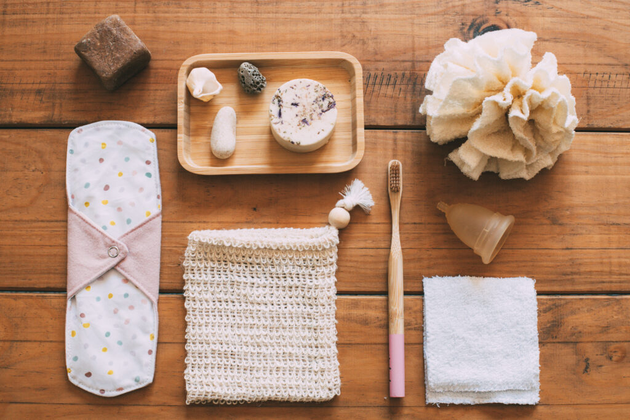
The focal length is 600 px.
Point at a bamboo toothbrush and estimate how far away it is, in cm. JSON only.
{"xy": [395, 286], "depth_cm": 47.8}
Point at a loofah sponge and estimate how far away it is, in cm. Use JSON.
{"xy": [499, 104], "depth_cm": 44.2}
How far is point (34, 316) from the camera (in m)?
0.48
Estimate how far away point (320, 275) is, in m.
0.48
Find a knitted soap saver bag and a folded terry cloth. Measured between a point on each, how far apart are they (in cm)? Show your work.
Knitted soap saver bag: at (264, 312), depth ≈ 47.9 cm
Folded terry cloth: at (480, 340), depth ≈ 48.3 cm
Offset across the image ≈ 17.5 cm
Depth offset = 48.3 - 47.9 = 0.4 cm
Straight-line distance = √(offset across the image² + depth offset²) = √(17.5² + 0.4²) = 17.5 cm
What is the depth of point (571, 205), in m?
0.50
